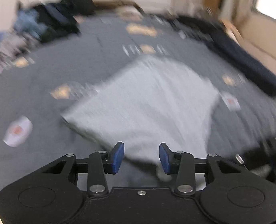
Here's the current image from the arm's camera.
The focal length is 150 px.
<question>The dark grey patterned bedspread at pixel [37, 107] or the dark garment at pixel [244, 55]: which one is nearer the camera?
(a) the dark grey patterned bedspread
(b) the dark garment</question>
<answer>(a)</answer>
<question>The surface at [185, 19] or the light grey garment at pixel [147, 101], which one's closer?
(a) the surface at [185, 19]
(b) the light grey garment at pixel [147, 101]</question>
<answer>(b)</answer>
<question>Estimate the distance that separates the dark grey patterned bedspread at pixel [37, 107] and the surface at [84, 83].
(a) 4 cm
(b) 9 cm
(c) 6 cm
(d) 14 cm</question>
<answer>(d)</answer>
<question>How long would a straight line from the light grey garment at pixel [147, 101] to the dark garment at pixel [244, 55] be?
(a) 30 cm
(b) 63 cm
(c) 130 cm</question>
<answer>(b)</answer>
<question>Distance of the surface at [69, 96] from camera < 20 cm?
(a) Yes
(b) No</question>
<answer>(b)</answer>
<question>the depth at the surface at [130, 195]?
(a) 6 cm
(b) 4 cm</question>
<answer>(a)</answer>
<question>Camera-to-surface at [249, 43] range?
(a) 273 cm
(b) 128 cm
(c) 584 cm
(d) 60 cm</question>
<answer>(b)</answer>
